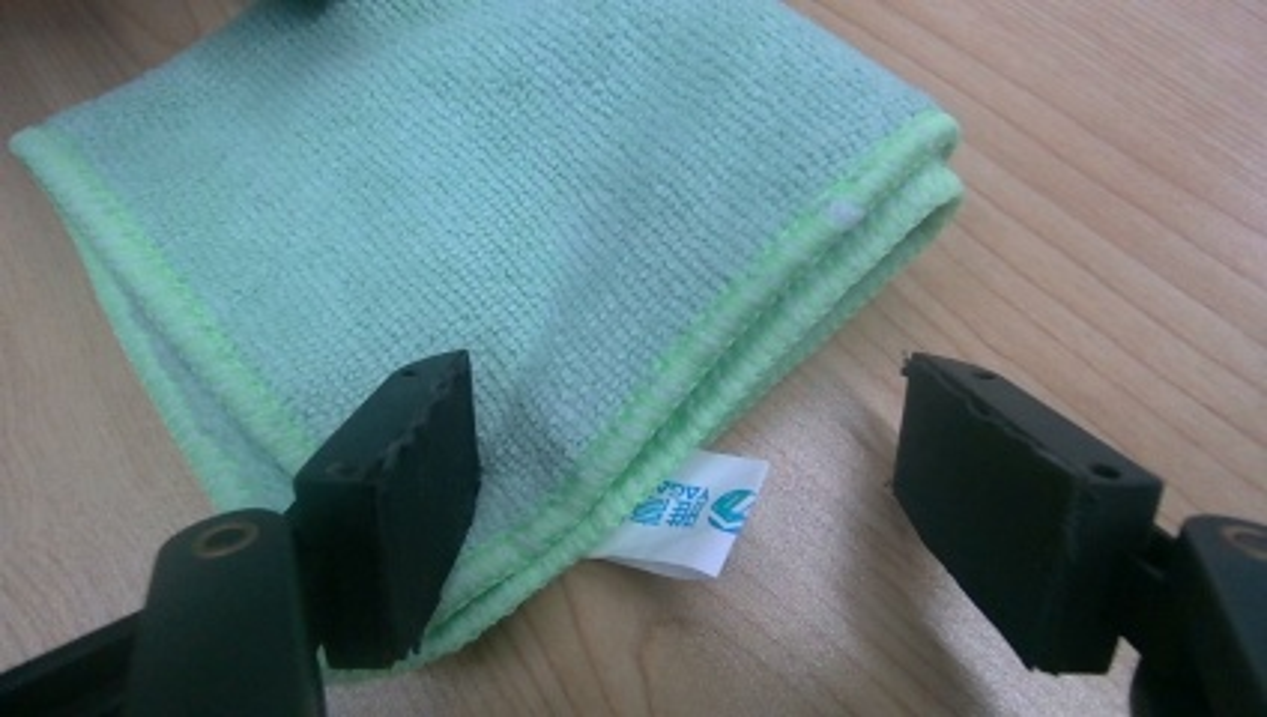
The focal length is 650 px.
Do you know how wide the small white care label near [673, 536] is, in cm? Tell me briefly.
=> The estimated width of the small white care label near [673, 536] is 1.6 cm.
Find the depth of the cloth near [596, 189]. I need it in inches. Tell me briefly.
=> Seen from the camera, the cloth near [596, 189] lies at a depth of 4.8 in.
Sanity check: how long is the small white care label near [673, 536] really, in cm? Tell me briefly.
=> Lengthwise, the small white care label near [673, 536] comes in at around 2.6 cm.
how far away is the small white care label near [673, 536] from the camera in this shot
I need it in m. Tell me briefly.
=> The small white care label near [673, 536] lies at roughly 0.106 m from the camera.
